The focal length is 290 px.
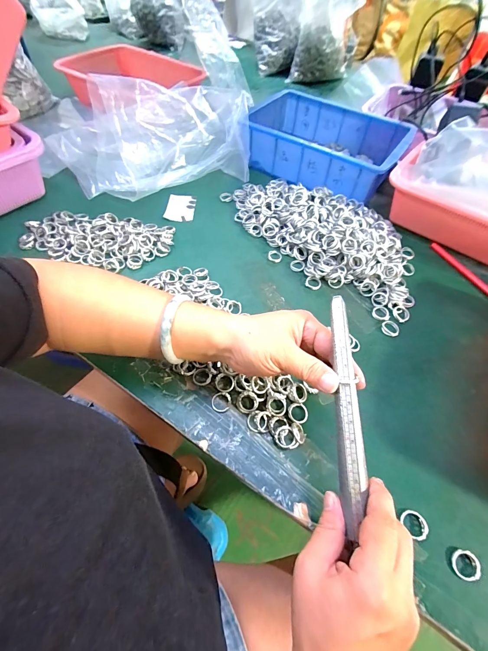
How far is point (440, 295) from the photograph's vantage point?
43.5 cm

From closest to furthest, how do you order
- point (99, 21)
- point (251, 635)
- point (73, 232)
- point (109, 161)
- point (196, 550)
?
point (196, 550) → point (251, 635) → point (73, 232) → point (109, 161) → point (99, 21)

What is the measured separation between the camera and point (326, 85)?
88.1 centimetres

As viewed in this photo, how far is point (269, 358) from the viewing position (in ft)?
0.79

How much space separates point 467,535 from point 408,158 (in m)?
0.54

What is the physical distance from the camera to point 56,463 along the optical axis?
16.8 centimetres

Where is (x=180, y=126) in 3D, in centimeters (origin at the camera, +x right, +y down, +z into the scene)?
(-10.9, -34.5, 50.7)

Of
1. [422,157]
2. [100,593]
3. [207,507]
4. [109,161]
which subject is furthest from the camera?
[207,507]

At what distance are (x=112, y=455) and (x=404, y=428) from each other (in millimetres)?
293

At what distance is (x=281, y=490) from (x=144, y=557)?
14.3cm

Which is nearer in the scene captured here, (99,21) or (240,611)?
(240,611)

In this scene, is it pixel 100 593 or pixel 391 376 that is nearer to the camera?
pixel 100 593

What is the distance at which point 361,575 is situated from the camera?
0.18m

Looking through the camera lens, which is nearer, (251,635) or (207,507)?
(251,635)

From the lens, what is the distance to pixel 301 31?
835 millimetres

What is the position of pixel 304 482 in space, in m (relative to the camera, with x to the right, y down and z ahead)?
(0.058, 0.153, 0.284)

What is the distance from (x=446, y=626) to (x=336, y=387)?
21.0 cm

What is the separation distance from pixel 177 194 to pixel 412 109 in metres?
0.58

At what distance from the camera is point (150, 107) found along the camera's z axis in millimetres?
495

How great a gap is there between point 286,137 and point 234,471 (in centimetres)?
54.6

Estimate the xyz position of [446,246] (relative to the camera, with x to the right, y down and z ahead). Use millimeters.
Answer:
(338, -132, 488)

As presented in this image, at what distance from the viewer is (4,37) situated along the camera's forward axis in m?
0.41

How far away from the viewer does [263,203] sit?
19.83 inches
